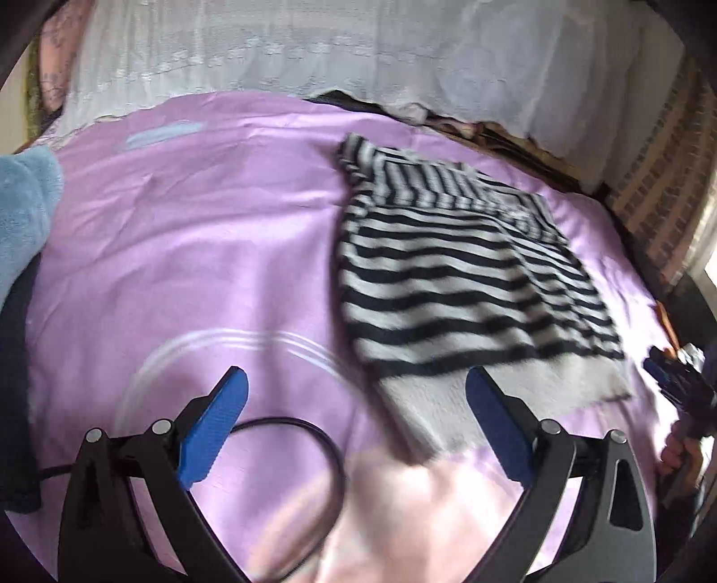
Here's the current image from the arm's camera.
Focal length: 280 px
Estimate how far the black-and-grey striped knit sweater at pixel (462, 273) lies from the purple bedspread at pixel (201, 251) in the physical scene.
Options: 21 cm | 43 cm
21 cm
Which is the far one, the purple bedspread at pixel (201, 251) or the black-and-grey striped knit sweater at pixel (462, 273)?
Options: the black-and-grey striped knit sweater | the purple bedspread
the black-and-grey striped knit sweater
Let me check the distance from pixel (405, 431) to pixel (338, 512).
Options: 10 cm | 3 cm | 6 cm | 2 cm
6 cm
how far is pixel (512, 239) from pixel (429, 151) in real life
Options: 29 cm | 72 cm | 46 cm
29 cm
how far pixel (155, 133) from pixel (369, 174)
Options: 56 cm | 26 cm | 38 cm | 18 cm
38 cm
what is distance of pixel (512, 239) to the camera
Options: 20 cm | 32 cm
32 cm
Depth of pixel (338, 512) from the viewer?
Options: 6 cm | 11 cm
11 cm
